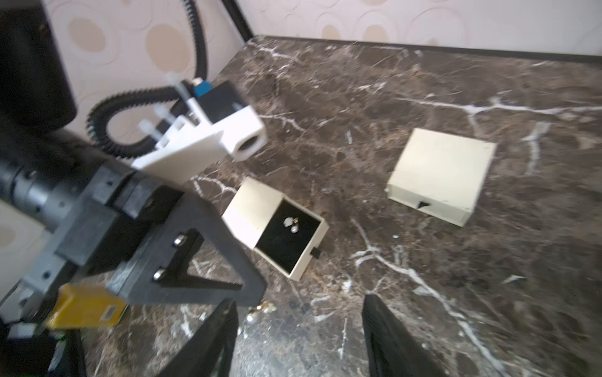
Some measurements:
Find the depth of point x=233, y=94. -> ~15.4 centimetres
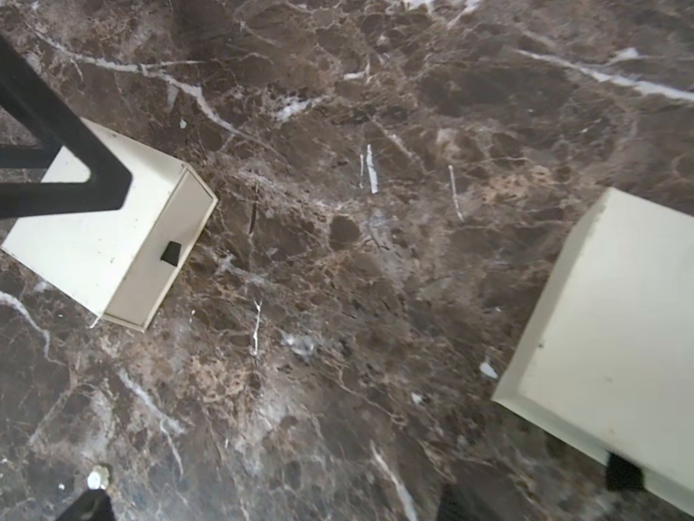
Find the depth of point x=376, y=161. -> ~22.3 centimetres
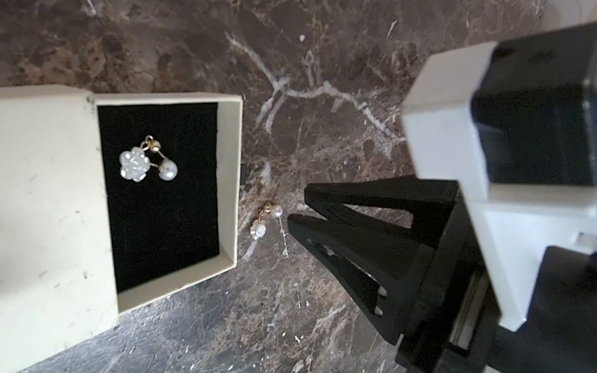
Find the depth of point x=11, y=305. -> ~9.9 centimetres
